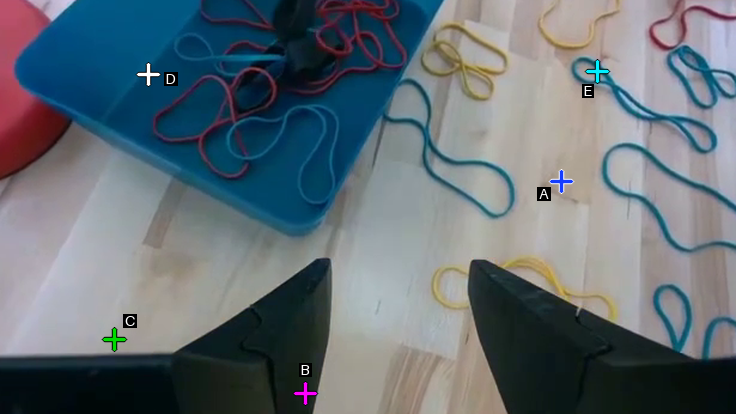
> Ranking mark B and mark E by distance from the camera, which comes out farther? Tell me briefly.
Probably mark E.
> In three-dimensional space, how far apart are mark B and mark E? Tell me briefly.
Roughly 39.2cm.
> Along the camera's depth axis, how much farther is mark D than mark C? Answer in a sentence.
It's 5.3cm farther away.
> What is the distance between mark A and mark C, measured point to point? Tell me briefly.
Best guess: 33.8cm.
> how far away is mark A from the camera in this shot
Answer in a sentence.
Its depth is about 31.4cm.
